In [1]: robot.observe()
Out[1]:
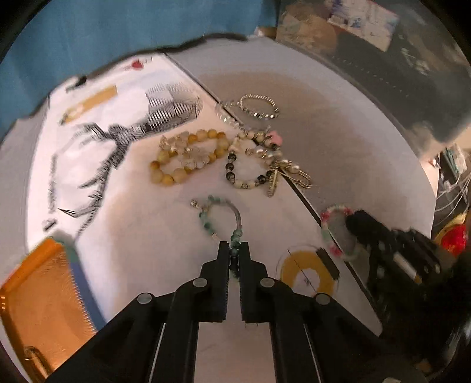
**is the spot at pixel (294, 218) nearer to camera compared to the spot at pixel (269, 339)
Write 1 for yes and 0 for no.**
0

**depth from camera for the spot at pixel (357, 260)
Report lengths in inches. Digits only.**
5.5

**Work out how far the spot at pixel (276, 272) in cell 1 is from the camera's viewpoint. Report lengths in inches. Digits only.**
5.2

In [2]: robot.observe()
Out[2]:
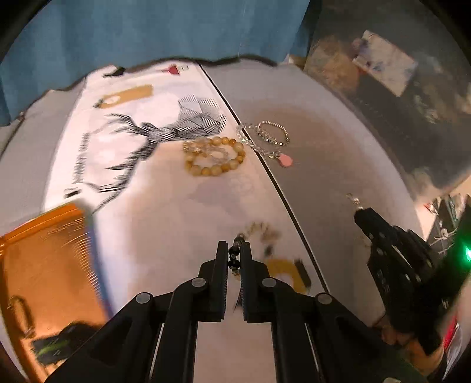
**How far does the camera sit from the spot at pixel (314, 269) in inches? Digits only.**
6.8

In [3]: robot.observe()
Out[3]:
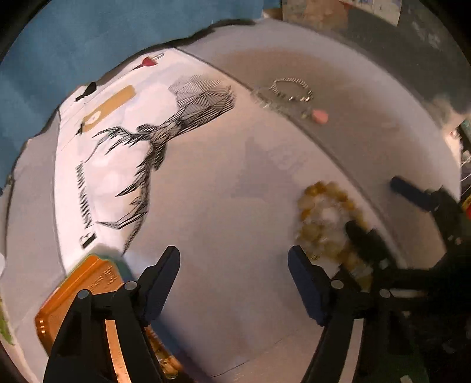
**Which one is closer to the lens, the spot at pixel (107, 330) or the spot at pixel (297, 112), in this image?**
spot at pixel (107, 330)

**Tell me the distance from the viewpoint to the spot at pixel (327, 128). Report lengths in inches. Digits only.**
6.6

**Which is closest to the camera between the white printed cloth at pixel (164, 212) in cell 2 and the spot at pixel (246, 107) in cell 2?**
white printed cloth at pixel (164, 212) in cell 2

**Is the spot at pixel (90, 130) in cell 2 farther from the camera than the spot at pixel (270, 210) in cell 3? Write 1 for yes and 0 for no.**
1

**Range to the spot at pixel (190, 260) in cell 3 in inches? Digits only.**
5.2

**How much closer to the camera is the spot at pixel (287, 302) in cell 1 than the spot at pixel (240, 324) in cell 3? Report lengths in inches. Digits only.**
2.0

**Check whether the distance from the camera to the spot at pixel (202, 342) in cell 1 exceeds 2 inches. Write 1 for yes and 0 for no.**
1

